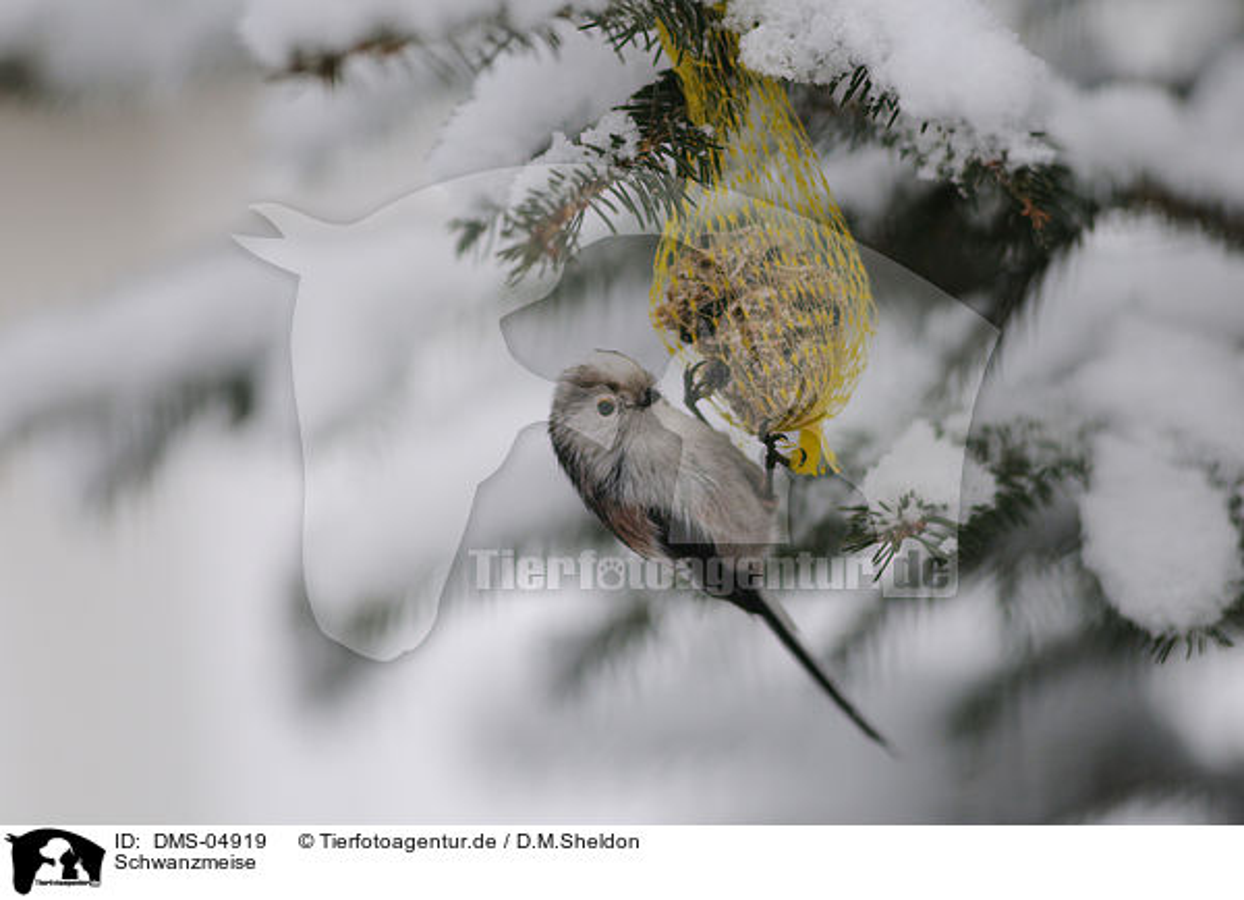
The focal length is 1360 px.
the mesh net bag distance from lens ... 38.3 centimeters
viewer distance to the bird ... 38.8 centimeters
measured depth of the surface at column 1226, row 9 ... 39.6 centimeters
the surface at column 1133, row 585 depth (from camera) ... 39.3 centimeters
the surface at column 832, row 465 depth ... 39.1 centimeters
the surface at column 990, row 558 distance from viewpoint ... 39.4 centimeters
